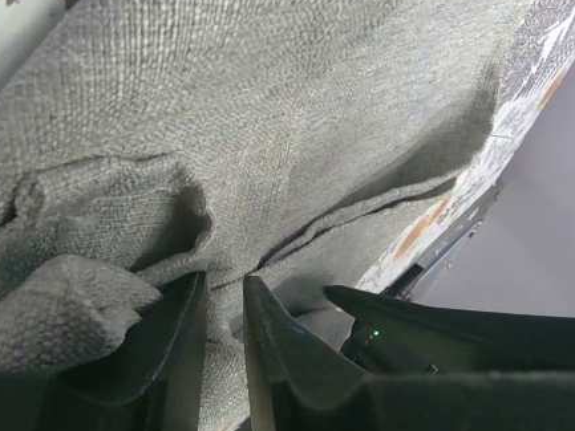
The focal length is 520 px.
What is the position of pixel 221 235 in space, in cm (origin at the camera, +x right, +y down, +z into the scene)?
(-1.8, 0.5, 14.3)

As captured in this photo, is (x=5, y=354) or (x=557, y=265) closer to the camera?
(x=5, y=354)

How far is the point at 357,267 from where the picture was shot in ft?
0.92

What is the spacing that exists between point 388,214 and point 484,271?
513mm

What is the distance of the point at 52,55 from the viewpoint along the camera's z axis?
0.07 meters

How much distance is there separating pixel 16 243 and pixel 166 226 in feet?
0.14

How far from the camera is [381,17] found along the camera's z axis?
0.455 ft

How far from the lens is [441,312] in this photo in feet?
0.64

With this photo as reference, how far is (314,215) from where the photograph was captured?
0.645ft

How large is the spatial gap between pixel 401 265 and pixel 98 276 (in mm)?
375

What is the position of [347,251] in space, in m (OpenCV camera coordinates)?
(0.027, 0.017, 0.247)

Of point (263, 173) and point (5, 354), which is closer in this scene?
point (5, 354)

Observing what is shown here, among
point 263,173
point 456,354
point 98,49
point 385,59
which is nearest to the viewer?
point 98,49

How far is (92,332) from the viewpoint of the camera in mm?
81

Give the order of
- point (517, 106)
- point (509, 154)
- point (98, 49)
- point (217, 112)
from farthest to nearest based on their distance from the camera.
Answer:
point (509, 154) → point (517, 106) → point (217, 112) → point (98, 49)

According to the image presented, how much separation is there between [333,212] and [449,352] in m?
0.07

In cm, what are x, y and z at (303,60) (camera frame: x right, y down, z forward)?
(0.3, -3.6, 12.1)

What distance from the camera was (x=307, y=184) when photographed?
0.568 ft

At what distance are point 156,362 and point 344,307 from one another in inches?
5.80

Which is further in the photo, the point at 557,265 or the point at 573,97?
the point at 557,265

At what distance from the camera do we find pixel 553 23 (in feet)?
1.09

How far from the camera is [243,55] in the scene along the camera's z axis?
10.1cm

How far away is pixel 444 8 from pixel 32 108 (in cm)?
14.5
